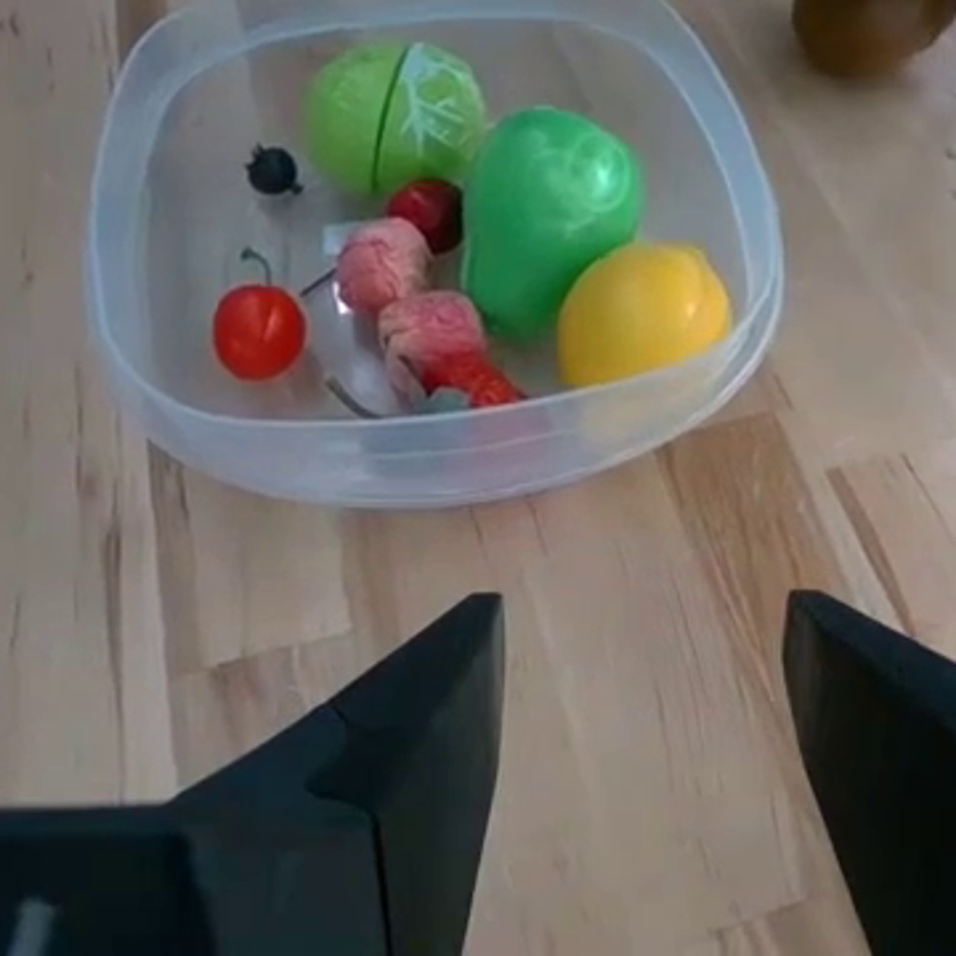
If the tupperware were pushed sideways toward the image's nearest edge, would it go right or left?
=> left
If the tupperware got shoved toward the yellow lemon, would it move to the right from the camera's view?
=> yes
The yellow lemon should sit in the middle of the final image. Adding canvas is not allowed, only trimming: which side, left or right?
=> left
